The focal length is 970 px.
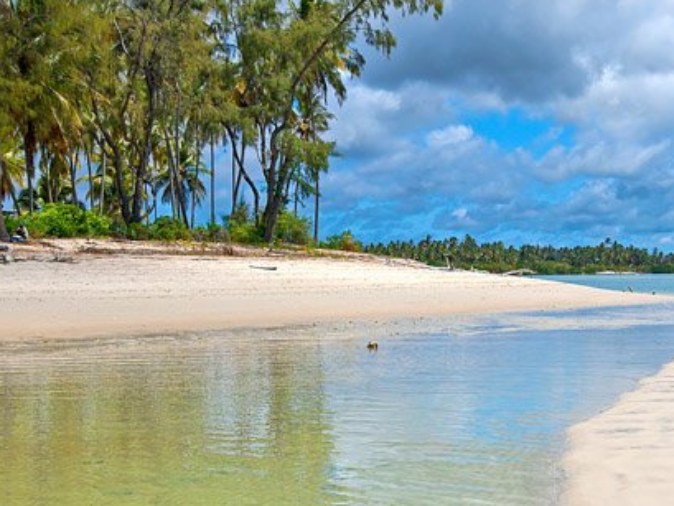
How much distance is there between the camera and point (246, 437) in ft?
32.0

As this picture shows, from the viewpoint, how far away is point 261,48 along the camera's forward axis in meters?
50.3

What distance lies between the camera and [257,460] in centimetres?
851

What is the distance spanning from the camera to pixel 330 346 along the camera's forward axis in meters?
21.6

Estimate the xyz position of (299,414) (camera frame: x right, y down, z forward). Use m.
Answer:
(-0.43, 1.92, 11.31)

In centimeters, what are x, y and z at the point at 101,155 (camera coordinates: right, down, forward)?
(-1439, -571, 6244)

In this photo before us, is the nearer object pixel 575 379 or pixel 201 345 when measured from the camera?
pixel 575 379

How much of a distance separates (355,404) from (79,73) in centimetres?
3120

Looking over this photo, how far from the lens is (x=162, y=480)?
775 centimetres

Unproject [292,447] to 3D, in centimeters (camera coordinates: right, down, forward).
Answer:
(-41, 186, 913)

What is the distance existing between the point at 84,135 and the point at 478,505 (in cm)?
5125

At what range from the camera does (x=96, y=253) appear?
38755mm

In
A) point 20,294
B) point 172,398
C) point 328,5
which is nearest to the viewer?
point 172,398

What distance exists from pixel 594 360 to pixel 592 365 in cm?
104

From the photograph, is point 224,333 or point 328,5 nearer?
point 224,333

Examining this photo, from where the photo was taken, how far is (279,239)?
54988mm

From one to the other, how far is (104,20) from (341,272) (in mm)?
13970

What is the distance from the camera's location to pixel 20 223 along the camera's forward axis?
139 feet

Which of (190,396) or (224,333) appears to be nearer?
(190,396)

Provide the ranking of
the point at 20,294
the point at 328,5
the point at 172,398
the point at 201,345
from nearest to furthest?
1. the point at 172,398
2. the point at 201,345
3. the point at 20,294
4. the point at 328,5

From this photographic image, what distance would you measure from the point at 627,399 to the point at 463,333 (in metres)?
14.2

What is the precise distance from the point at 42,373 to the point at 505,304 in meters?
29.2

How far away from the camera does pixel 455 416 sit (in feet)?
36.1
